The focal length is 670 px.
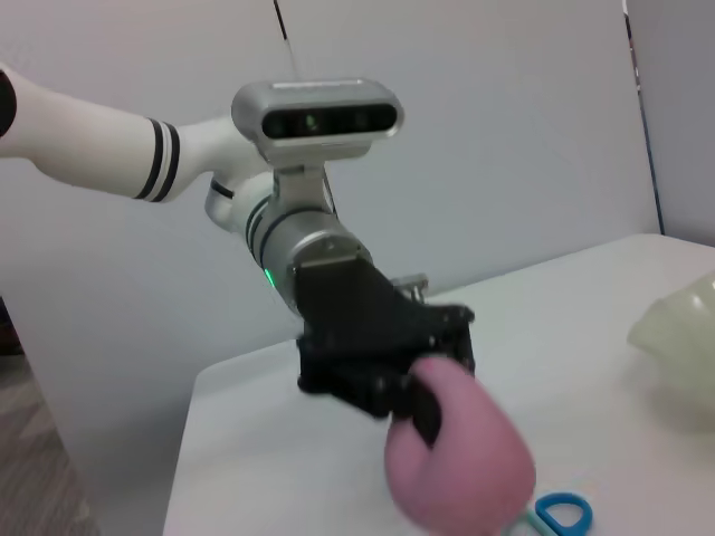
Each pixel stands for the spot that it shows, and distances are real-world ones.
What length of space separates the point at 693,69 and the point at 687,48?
2.3 cm

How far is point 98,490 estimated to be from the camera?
2.792ft

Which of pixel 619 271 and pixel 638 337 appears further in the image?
pixel 619 271

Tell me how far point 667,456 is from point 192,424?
42.1cm

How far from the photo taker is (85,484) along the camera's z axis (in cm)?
84.4

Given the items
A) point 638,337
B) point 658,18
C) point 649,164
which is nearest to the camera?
point 638,337

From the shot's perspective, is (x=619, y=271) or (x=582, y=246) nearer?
(x=619, y=271)

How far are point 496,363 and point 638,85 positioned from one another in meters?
0.44

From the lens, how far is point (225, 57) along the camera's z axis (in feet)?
2.51

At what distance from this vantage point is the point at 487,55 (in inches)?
31.78

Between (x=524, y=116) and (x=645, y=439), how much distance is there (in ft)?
1.62

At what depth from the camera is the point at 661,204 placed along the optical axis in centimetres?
87.2

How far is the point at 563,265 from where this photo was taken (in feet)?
2.76

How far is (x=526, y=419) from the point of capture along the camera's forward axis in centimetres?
50.0

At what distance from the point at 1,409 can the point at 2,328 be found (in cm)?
84.4

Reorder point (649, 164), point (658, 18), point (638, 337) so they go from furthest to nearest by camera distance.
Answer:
point (649, 164) → point (658, 18) → point (638, 337)

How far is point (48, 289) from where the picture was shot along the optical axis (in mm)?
785

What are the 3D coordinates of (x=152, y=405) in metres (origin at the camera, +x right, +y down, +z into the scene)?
(-0.261, 0.167, 0.836)

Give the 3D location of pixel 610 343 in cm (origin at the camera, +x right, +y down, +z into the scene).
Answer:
(21.2, 6.4, 58.9)

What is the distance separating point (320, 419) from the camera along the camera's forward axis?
23.13 inches

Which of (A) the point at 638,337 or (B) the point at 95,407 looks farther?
(B) the point at 95,407

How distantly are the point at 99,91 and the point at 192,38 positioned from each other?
11.7 centimetres

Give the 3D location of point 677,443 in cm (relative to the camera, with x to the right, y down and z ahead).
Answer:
(19.3, 10.8, 42.3)
